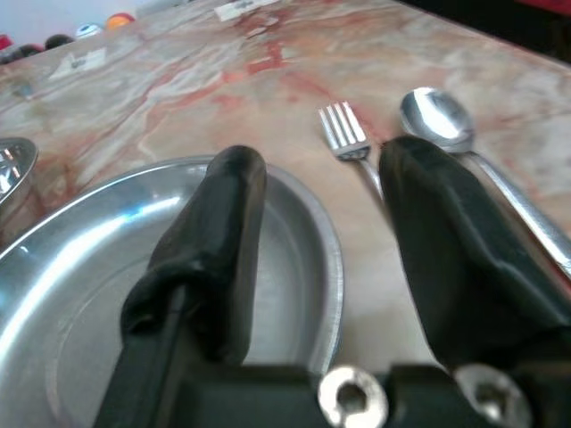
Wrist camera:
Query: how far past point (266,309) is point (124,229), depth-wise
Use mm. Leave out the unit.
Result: 63
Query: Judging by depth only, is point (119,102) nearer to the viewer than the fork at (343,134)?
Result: no
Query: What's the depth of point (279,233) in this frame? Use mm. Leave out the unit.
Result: 177
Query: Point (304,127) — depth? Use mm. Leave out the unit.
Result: 270
